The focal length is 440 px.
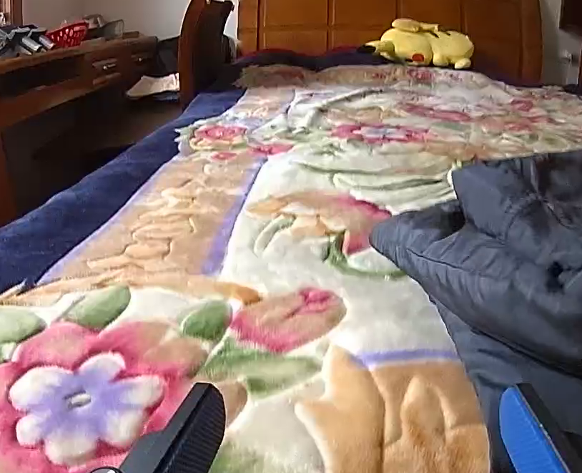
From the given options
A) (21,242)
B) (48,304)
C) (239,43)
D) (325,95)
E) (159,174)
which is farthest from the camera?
(239,43)

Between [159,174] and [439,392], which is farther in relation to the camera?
[159,174]

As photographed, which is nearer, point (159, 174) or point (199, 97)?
point (159, 174)

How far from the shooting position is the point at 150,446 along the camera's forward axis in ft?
0.297

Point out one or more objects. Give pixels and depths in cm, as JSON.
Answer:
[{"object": "bed", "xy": [387, 6], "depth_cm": 178.1}, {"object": "floral blanket", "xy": [172, 371], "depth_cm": 25.9}]

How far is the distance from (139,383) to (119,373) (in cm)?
1.9

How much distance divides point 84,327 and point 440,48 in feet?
5.916

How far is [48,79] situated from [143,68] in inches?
24.84

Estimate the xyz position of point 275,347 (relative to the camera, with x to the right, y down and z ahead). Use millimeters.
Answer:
(-11, 70, 277)

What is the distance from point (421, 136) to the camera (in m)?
0.826

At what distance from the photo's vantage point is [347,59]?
168.1 cm

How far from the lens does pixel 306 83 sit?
4.968 feet

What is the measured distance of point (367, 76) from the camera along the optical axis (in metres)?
1.573

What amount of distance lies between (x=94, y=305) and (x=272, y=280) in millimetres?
150

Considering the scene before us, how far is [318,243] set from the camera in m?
0.421

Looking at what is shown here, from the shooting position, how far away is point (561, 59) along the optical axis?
185.8cm

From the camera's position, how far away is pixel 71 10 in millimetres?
1749

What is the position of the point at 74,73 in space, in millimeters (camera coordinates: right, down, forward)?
(-769, -576, 1343)
